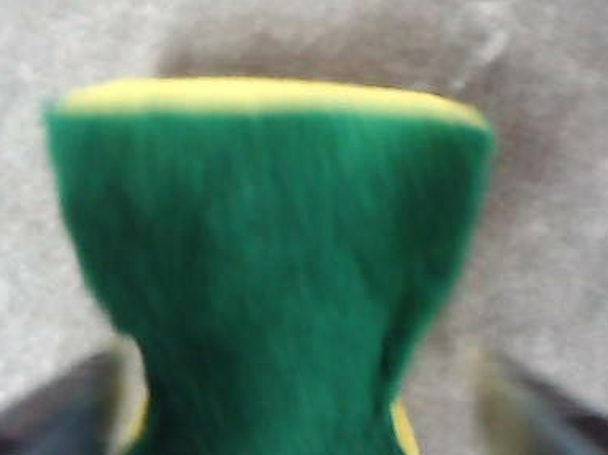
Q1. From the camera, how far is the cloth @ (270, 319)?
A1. roughly 10.5 centimeters

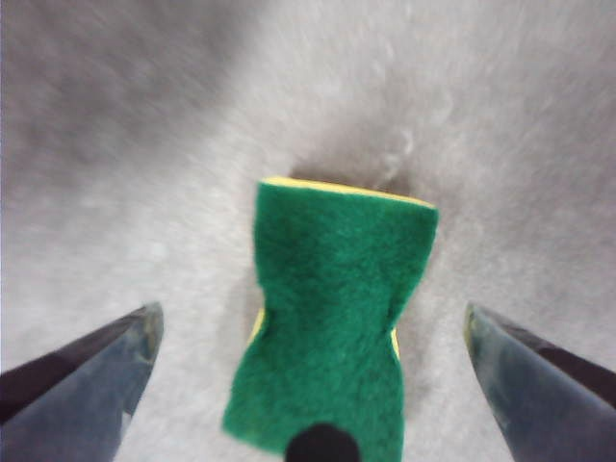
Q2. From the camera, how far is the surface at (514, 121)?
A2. roughly 18.7 centimeters

